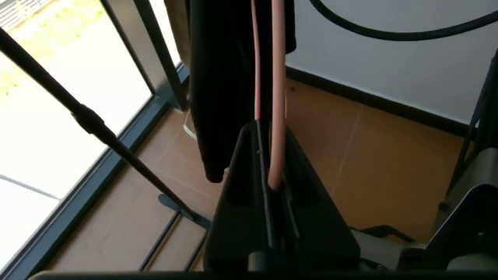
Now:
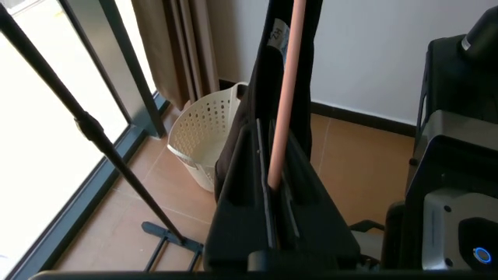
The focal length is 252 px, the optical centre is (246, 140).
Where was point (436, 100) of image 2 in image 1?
[492, 135]
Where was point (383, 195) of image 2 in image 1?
[409, 197]
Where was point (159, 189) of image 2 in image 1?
[177, 163]
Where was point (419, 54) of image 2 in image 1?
[485, 42]
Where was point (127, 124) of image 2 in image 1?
[151, 95]
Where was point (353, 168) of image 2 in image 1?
[380, 163]
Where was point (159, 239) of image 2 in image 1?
[174, 212]
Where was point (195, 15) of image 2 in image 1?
out of view
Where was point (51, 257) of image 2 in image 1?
[77, 216]
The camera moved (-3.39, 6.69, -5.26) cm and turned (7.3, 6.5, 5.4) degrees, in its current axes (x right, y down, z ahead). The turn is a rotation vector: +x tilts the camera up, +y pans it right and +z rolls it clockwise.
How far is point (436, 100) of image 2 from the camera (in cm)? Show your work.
In image 1: (492, 135)
Lens distortion: small
With the camera's turn undone = (492, 135) rotated by (-7.3, -6.5, -5.4) degrees = (442, 146)
Shift in y = 146 - 100 = 46 px
Pixels from centre = 146 - 140 = 6 px
Depth = (focal length * move down - pixels from centre * move ahead) / shift = (252 * 6.69 - 6 * (-5.26)) / 46 = (1685.88 - (-31.56)) / 46 = 1717.44 / 46 = 37.3 cm
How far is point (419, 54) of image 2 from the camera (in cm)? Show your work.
In image 1: (485, 42)
Lens distortion: small
With the camera's turn undone = (485, 42) rotated by (-7.3, -6.5, -5.4) degrees = (420, 66)
Shift in y = 66 - 54 = 12 px
Pixels from centre = 66 - 140 = -74 px
Depth = (focal length * move down - pixels from centre * move ahead) / shift = (252 * 6.69 - (-74) * (-5.26)) / 12 = (1685.88 - 389.24) / 12 = 1296.64 / 12 = 108.1 cm
